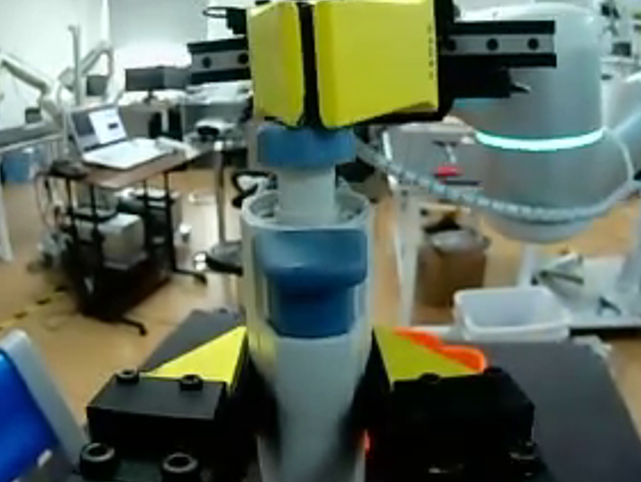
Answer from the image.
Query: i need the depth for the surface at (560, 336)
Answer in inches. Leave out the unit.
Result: 64.9
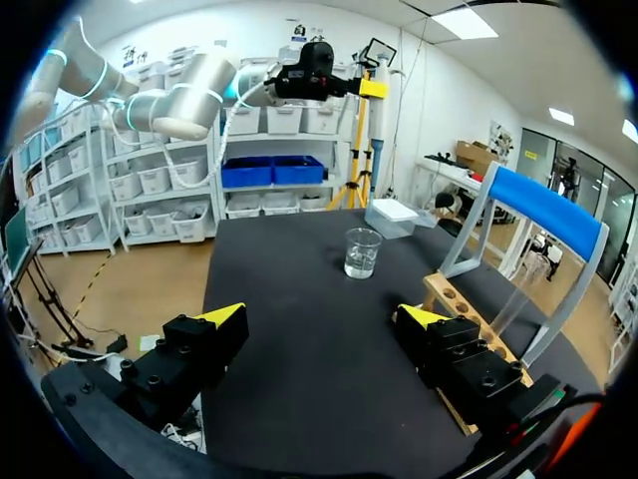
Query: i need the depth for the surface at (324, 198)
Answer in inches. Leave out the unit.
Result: 82.5
